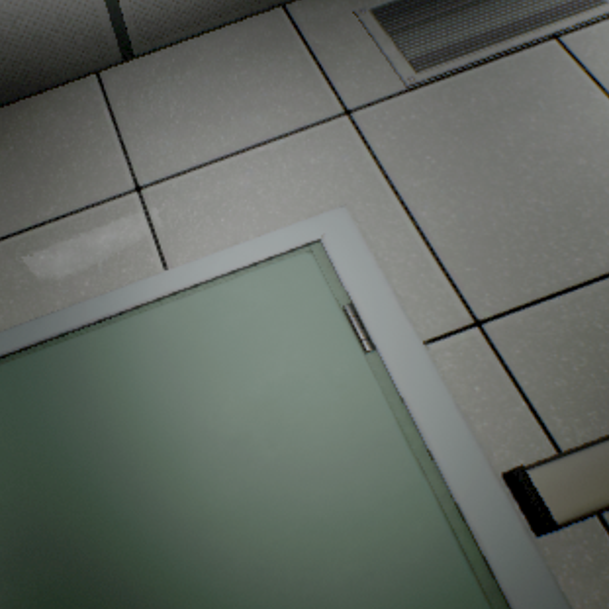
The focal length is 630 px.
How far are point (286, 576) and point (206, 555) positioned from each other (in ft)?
0.80

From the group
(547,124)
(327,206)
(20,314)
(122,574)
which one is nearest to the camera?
(122,574)

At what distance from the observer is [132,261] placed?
91.5 inches

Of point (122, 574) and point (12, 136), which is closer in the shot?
point (122, 574)

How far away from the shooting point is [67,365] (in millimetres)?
2139

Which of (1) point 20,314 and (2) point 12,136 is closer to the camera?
(1) point 20,314

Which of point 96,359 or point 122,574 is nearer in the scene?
point 122,574

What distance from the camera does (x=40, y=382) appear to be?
6.91ft

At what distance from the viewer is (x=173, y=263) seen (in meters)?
2.33

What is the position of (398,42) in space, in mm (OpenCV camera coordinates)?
(378, -1135, 2766)

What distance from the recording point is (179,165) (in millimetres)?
2506

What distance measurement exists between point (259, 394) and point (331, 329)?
0.34 metres

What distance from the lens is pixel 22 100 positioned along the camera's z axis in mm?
2630

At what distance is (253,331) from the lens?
7.28 ft

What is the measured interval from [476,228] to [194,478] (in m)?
1.34

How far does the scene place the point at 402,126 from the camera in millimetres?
2601

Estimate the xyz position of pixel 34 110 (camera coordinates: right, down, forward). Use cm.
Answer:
(-122, -88, 261)

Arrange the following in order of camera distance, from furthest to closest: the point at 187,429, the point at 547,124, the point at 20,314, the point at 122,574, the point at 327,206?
the point at 547,124
the point at 327,206
the point at 20,314
the point at 187,429
the point at 122,574

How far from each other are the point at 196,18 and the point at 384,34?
824mm

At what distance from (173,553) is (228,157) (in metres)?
1.49

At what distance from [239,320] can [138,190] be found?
0.71 metres

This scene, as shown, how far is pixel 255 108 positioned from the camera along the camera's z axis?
103 inches

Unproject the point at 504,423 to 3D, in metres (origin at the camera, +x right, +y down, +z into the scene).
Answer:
(0.59, 0.36, 2.15)
